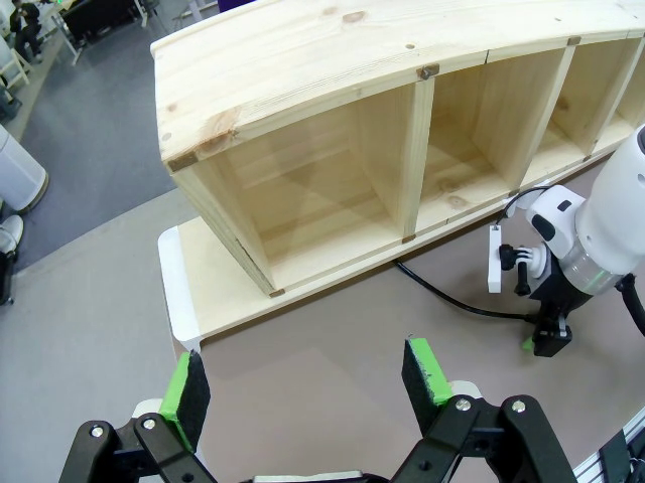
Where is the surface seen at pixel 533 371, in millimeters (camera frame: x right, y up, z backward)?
(292, -173, -427)

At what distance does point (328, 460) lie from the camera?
41.9 centimetres

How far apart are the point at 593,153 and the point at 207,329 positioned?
0.689 metres

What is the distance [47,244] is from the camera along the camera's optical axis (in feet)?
5.024

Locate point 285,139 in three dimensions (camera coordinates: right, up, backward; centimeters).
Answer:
(-5.2, 15.2, -50.1)

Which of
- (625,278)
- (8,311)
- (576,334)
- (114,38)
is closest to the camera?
(625,278)

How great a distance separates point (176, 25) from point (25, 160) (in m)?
1.594

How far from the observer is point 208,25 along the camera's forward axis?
0.329m

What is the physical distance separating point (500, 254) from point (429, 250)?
172mm

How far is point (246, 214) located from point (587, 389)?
0.546 m

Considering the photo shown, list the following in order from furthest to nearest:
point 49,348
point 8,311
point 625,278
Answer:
point 8,311 → point 49,348 → point 625,278

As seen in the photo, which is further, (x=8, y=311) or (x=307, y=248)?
(x=8, y=311)

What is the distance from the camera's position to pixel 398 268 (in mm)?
528

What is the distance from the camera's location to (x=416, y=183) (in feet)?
1.267

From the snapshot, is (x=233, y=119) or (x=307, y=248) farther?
(x=307, y=248)

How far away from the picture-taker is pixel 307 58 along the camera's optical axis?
0.269 metres

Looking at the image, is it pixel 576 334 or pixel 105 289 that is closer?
pixel 576 334

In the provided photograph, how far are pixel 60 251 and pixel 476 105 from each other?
6.056ft

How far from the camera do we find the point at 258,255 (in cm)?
43.7

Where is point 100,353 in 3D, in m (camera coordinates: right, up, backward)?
(-0.888, -0.428, -1.233)

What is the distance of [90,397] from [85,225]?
2.747ft

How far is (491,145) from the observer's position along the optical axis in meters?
0.491

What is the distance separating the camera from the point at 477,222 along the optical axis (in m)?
0.542
